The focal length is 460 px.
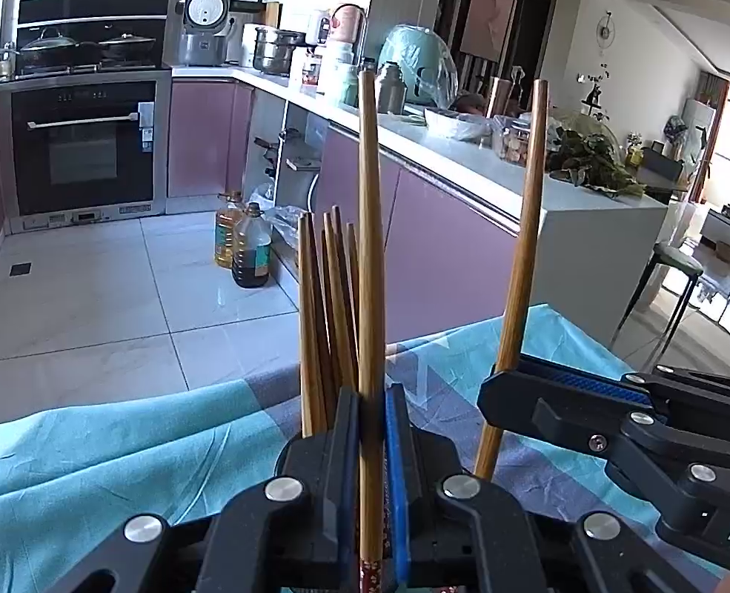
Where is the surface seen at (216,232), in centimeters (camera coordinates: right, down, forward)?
(-62.3, -26.7, 183.7)

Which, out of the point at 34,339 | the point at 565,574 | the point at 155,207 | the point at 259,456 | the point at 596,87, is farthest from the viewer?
the point at 596,87

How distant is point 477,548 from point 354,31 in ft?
5.92

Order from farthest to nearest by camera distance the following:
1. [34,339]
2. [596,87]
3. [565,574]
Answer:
[596,87] > [34,339] > [565,574]

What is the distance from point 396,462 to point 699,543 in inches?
2.95

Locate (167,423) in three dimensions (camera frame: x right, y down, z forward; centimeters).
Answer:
(-14.5, 9.4, 30.4)

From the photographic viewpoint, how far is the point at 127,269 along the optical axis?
1.74 meters

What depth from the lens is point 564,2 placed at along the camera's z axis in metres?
3.41

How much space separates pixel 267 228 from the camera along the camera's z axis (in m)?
1.74

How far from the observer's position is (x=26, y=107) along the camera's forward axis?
151.2 centimetres

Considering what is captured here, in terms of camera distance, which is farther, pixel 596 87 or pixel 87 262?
pixel 596 87

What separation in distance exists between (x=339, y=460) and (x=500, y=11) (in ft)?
13.06

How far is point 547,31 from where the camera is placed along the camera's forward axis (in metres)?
3.50

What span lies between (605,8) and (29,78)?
16.117 ft

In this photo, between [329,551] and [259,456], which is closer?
[329,551]

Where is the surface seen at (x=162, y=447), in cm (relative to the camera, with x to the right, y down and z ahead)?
(-14.2, 10.7, 28.7)

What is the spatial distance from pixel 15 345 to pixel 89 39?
5.111ft

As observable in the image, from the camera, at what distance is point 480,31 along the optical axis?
312.5 centimetres

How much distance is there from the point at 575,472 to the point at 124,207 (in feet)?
7.52

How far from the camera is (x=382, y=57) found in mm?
1564

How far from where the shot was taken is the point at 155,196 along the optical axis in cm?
212.3

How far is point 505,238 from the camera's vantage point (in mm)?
796
